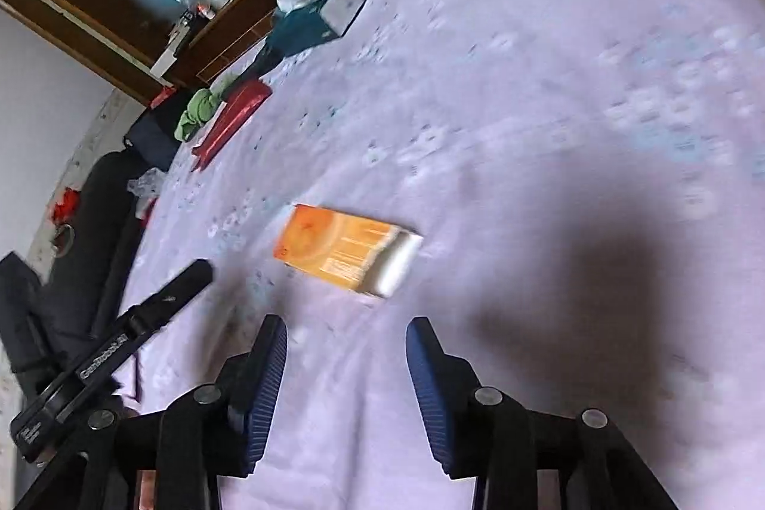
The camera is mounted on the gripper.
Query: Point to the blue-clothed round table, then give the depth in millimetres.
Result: blue-clothed round table not visible
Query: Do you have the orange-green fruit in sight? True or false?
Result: false
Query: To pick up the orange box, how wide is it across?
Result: 44 millimeters
